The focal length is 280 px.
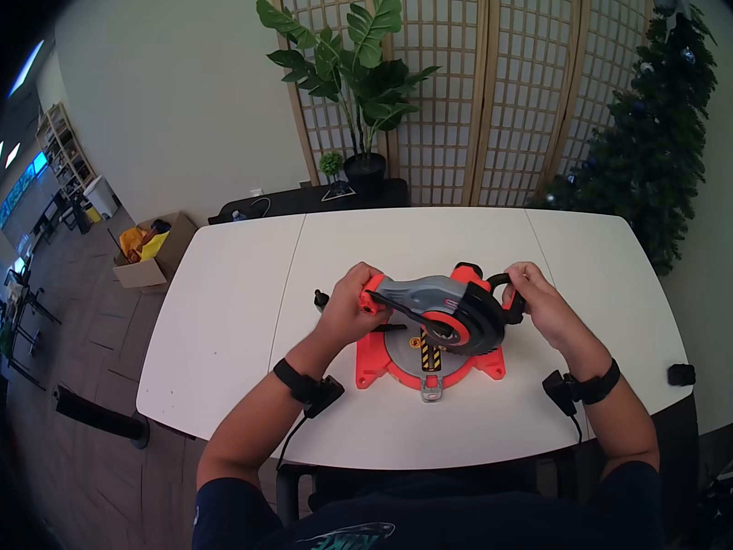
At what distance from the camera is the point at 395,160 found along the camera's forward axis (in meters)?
1.228

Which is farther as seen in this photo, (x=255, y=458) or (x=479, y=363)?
(x=479, y=363)

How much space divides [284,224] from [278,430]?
0.547m

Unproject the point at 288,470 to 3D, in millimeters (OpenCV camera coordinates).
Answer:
(-162, 372, 432)

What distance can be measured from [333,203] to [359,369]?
0.892 meters

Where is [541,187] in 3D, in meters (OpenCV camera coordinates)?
(0.895, -0.465, 1.200)

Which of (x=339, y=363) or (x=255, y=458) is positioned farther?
(x=339, y=363)

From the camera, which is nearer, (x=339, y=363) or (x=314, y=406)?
(x=314, y=406)

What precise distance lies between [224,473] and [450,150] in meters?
1.348

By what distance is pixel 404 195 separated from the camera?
129.0cm

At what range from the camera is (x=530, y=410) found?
37.4cm

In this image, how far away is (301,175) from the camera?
146.6cm

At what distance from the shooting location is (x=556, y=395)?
0.290 metres

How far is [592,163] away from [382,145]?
90.8cm

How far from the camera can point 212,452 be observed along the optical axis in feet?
0.873

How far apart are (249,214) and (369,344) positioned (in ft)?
3.529

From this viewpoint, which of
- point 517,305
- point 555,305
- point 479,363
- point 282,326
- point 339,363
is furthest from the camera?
point 282,326

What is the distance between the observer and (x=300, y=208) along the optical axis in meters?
1.217

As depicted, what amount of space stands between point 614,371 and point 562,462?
0.256 m

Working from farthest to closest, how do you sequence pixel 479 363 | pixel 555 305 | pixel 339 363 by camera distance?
1. pixel 339 363
2. pixel 479 363
3. pixel 555 305

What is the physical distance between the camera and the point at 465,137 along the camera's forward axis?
1085mm

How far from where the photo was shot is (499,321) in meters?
0.283

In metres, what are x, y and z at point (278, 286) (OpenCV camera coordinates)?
(-0.198, 0.025, 0.609)
